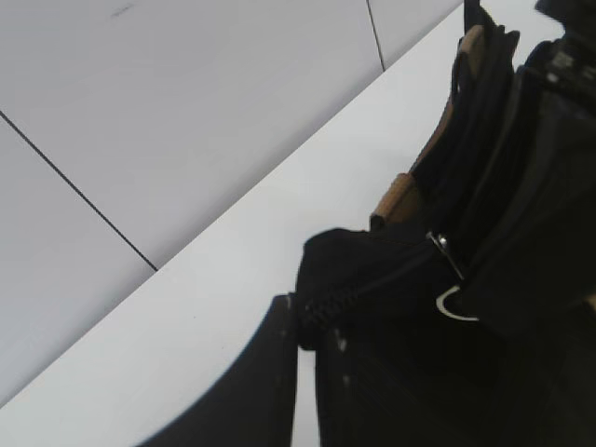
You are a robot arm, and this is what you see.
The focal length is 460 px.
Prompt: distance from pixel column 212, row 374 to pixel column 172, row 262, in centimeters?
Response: Going straight from pixel column 212, row 374 to pixel column 172, row 262 covers 13.1 cm.

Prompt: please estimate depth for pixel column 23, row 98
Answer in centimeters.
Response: From the lens, pixel column 23, row 98 is about 31.9 cm away.

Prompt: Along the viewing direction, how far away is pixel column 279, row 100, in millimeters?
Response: The z-distance from the camera to pixel column 279, row 100 is 474 mm.

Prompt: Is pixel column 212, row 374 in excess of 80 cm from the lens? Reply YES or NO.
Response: NO

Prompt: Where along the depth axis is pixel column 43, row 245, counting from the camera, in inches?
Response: Pixel column 43, row 245 appears at a camera distance of 14.4 in.

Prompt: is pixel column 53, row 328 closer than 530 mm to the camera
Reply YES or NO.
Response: YES

